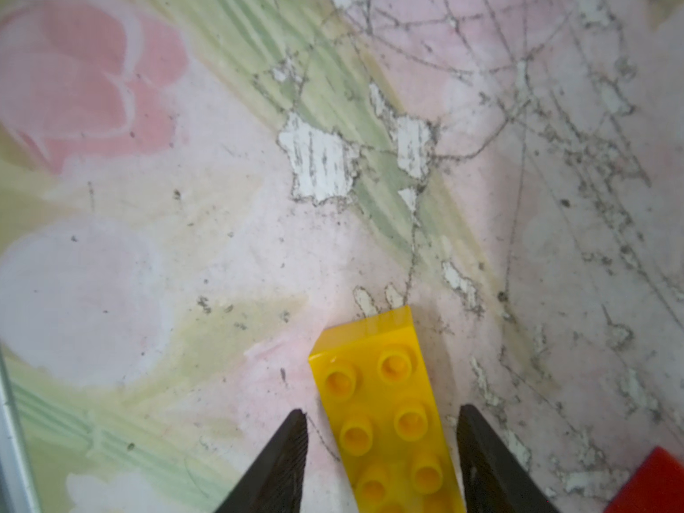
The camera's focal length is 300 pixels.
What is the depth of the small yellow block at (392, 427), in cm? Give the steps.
Physical size ≈ 2.9 cm
Edge pixels: (337, 443), (438, 415)
Size in the image = √((438 - 337)² + (443 - 415)²) = 105 px
Depth = focal length · physical size / size in the image = 300 · 2.9 / 105 = 8.3 cm
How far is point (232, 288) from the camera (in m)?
0.103
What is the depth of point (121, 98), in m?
0.095
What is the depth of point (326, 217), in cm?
9.8
